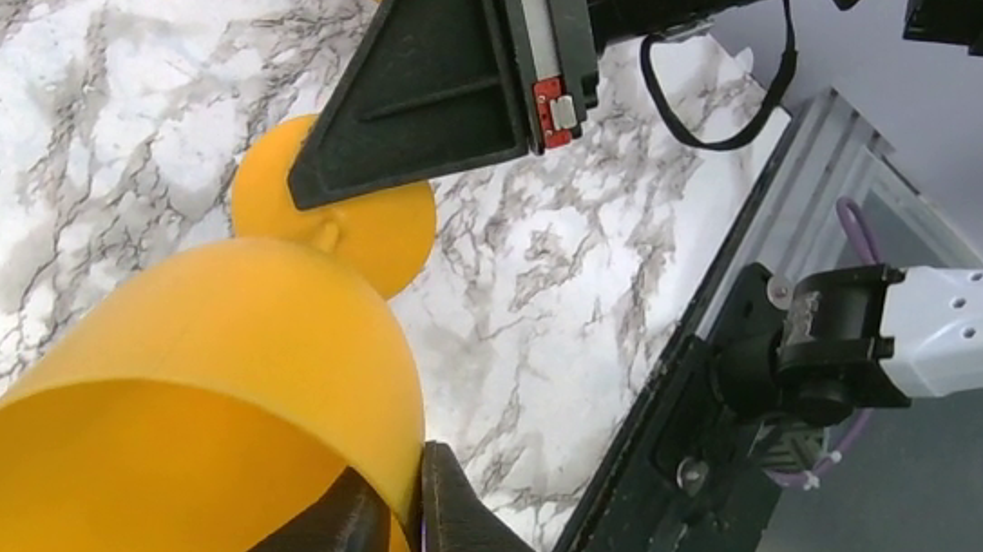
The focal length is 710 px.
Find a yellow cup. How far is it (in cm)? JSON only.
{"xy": [243, 370], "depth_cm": 10.5}
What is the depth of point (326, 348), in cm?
12.5
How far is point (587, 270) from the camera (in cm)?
51.9
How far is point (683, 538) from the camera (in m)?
0.509
